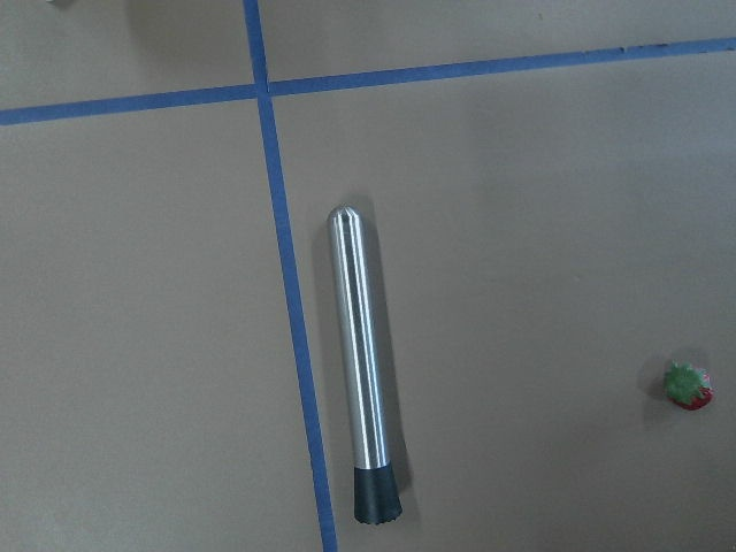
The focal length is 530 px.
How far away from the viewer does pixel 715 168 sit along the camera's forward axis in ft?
1.323

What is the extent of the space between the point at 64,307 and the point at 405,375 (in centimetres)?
23.1

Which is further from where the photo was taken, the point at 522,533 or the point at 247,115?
the point at 522,533

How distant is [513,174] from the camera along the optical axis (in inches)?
15.15

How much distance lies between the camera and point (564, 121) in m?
0.389

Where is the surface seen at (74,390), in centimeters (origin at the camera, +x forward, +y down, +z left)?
(35.0, 7.3, 19.3)

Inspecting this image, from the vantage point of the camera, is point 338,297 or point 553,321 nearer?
point 338,297

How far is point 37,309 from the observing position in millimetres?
347

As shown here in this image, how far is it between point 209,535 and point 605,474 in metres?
0.285

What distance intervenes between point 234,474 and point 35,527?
0.131 meters

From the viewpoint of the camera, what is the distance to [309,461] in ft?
1.208

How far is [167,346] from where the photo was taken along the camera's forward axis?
0.357 meters

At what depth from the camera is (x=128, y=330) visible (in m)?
0.354

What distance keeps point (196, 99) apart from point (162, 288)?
0.128 metres

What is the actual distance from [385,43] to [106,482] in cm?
35.2

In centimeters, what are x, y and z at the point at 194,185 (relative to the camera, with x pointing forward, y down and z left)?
(35.9, -6.3, 11.6)

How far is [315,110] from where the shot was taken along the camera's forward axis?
1.207 feet

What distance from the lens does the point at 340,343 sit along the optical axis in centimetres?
36.2

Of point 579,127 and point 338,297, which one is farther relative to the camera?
point 579,127

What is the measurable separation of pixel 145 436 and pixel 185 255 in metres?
0.123

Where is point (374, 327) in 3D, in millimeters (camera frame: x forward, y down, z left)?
(372, 33, -4)
